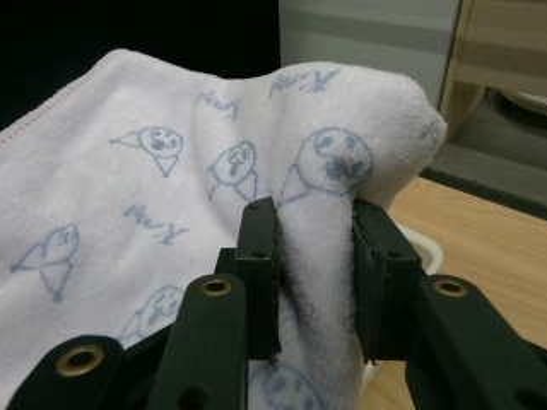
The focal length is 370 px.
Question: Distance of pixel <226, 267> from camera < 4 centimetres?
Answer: No.

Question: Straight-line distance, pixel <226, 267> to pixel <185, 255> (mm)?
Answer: 26

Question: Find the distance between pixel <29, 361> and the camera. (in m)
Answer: 0.096

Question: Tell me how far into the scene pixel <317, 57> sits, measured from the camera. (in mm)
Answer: 1412

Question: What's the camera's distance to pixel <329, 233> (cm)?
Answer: 9.0

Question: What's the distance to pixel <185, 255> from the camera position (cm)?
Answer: 10.4

